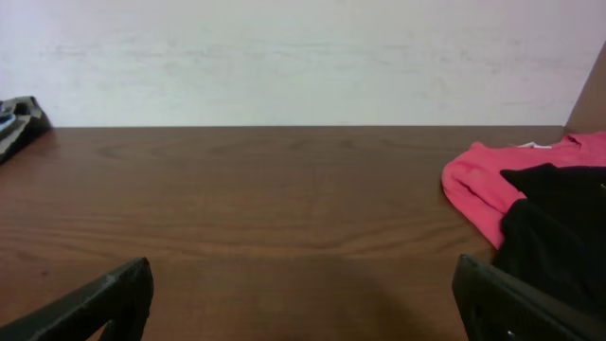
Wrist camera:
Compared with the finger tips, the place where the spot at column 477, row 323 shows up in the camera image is lower.
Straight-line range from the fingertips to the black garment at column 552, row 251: 34.0 centimetres.
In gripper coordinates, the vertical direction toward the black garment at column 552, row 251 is down.
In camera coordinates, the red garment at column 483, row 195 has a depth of 40.2 centimetres.
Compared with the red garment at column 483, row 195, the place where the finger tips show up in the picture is lower.
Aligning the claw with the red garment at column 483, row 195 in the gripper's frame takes 23.9 centimetres to the right and 12.7 centimetres down.
